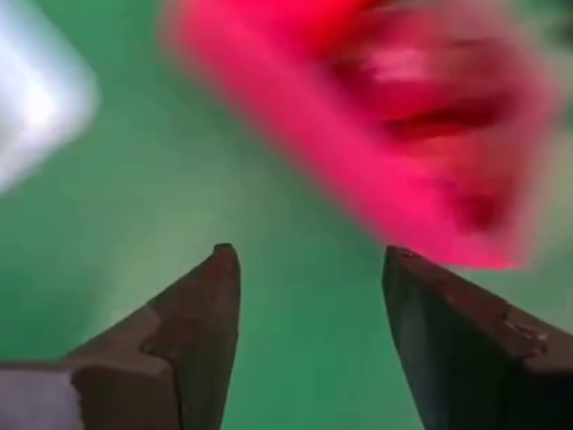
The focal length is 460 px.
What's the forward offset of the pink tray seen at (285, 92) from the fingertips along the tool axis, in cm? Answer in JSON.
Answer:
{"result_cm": 15.2}
